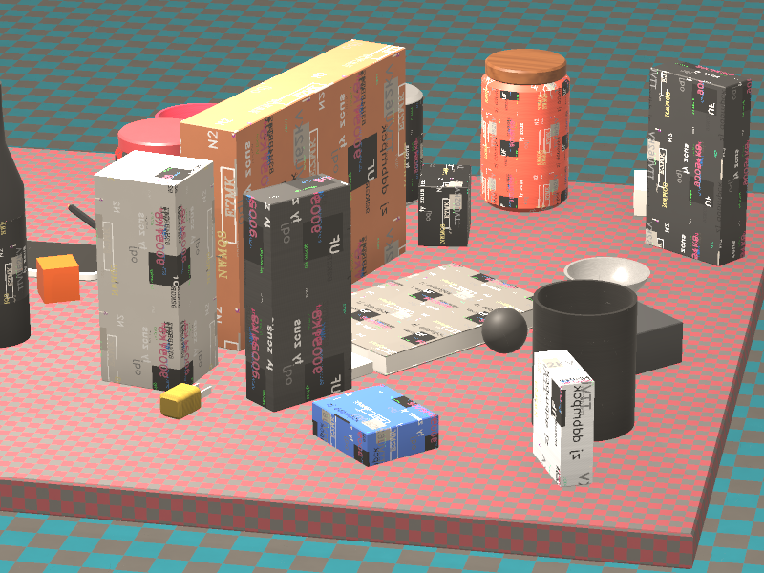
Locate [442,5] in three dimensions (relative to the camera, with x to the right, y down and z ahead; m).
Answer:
(0.127, -0.588, 6.632)

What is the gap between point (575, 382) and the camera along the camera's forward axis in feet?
8.023

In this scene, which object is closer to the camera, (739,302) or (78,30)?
(739,302)

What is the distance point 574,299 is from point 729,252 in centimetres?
38.5

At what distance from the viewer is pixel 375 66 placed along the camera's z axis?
286.8cm

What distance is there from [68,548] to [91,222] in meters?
1.178

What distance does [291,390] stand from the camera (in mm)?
2622

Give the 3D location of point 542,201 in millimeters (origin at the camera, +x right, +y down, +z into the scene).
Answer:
(156, -82, 3079)

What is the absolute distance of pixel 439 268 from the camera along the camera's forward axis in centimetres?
288.5

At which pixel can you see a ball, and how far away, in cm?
(504, 330), 271.5 cm

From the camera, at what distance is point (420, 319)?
9.072ft

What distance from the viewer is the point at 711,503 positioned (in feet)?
14.010

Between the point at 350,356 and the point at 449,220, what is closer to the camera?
the point at 350,356

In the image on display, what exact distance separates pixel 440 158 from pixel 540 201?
2599 millimetres

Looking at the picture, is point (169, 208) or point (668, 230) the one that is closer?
point (169, 208)

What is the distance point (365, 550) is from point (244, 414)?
1545 mm

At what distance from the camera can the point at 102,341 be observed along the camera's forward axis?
2.669 metres

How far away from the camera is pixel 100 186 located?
8.594ft

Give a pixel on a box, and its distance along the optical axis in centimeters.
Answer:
[156, 269], 262.4 centimeters
